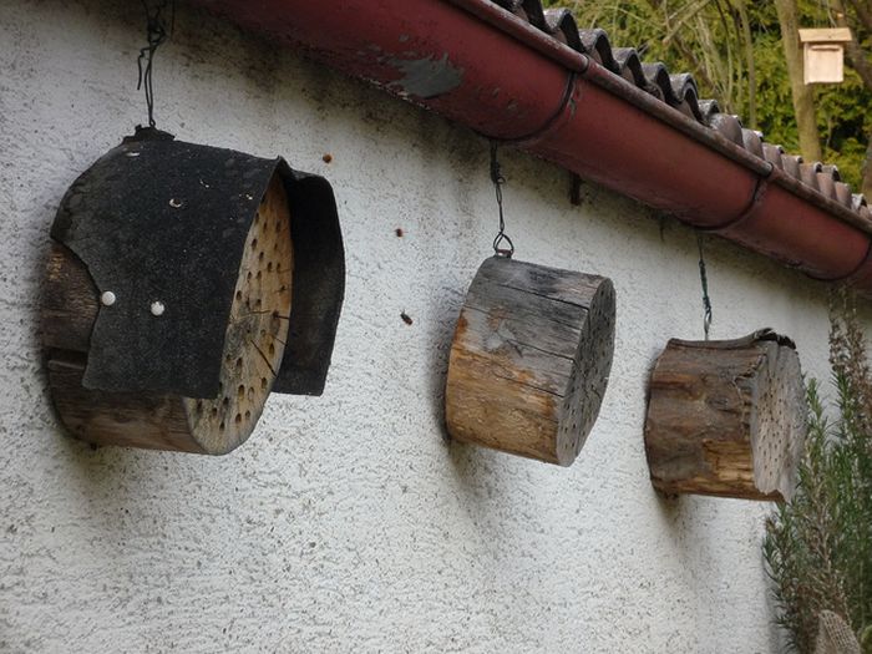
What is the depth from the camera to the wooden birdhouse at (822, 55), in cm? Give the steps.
Edges: (825, 28), (825, 84)
Actual size parallel to the image plane ≈ 31.1 cm
Apparent size = 84 - 28 = 56 px
Focal length ≈ 2350 px
Depth = focal length * actual size / apparent size = 2350 * 31.1 / 56 = 1305.1 cm
